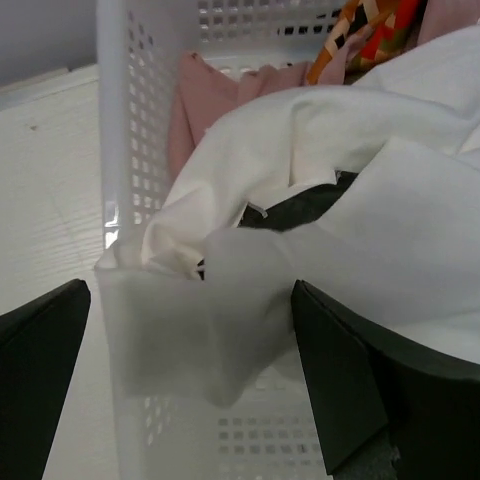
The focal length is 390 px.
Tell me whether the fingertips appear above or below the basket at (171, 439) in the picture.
above
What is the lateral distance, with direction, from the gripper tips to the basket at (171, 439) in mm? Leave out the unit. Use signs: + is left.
+15
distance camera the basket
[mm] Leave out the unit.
239
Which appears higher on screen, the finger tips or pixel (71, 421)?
the finger tips
